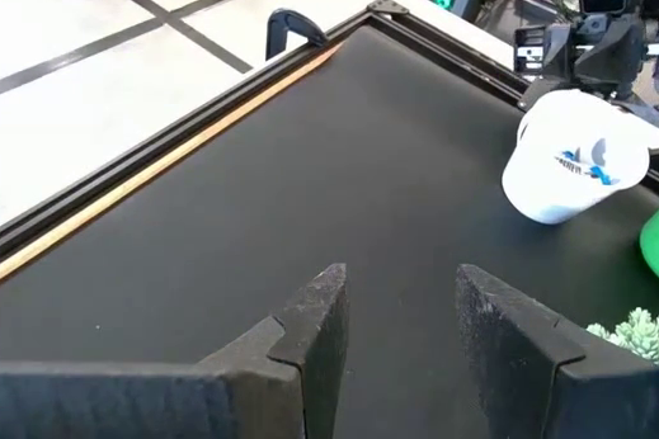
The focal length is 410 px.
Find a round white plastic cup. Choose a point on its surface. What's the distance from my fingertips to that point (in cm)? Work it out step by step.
Where the fingertips would meet: pixel (407, 286), depth ≈ 11.0 cm
Round white plastic cup: pixel (572, 119), depth ≈ 53.8 cm
Forward = object depth - fingertip depth = 53.8 - 11.0 = 42.8 cm
Right of the fingertips ≈ 25.6 cm
Down from the fingertips ≈ -14.3 cm
Distance = √(forward² + right² + down²) = √(42.8² + 25.6² + (-14.3)²) = 51.9 cm
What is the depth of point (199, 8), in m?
2.101
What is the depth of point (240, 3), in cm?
220.4
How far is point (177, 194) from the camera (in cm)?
45.5
